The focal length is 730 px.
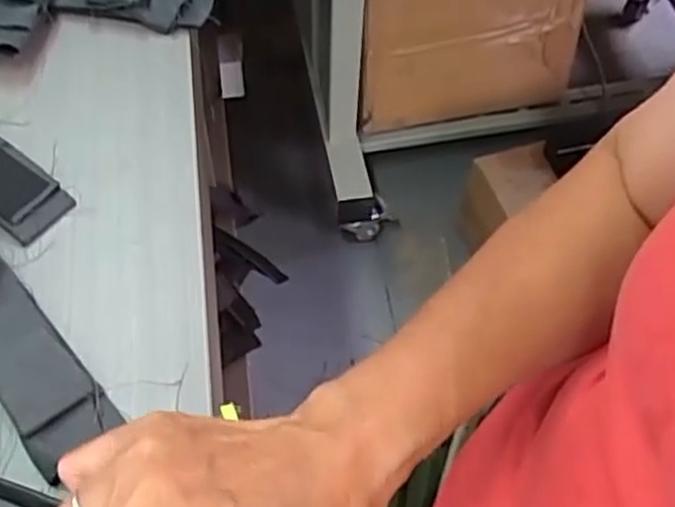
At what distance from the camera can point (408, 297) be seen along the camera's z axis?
131.9 cm

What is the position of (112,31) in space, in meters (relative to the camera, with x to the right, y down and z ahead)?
(-0.175, -0.171, 0.563)

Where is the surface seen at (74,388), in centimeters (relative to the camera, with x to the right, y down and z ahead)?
(-14.3, 7.3, 37.8)

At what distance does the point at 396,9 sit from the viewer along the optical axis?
45.26 inches

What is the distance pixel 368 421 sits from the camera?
0.864ft

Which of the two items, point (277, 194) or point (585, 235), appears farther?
point (277, 194)

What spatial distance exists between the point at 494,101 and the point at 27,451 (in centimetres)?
111.9

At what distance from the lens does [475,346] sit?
0.303 meters

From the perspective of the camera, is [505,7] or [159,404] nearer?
[159,404]

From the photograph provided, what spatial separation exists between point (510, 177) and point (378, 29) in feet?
1.009

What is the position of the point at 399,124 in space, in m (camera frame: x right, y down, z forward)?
(0.104, -0.221, 1.322)

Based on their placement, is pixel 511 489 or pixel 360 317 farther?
pixel 360 317

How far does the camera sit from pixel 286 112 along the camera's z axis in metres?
1.412

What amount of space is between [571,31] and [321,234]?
51.6 cm

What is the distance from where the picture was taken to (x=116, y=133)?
20.41 inches

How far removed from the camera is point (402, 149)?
134.8 centimetres

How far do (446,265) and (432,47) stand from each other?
36.7cm

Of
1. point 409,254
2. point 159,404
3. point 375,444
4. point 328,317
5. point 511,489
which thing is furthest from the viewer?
point 409,254

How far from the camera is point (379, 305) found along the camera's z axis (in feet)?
4.172

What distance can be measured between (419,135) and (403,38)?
198 millimetres

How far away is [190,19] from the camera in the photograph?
0.565 meters

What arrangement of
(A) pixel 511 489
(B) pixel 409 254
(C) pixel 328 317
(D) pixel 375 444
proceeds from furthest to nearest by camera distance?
1. (B) pixel 409 254
2. (C) pixel 328 317
3. (A) pixel 511 489
4. (D) pixel 375 444

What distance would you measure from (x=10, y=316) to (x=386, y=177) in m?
0.973
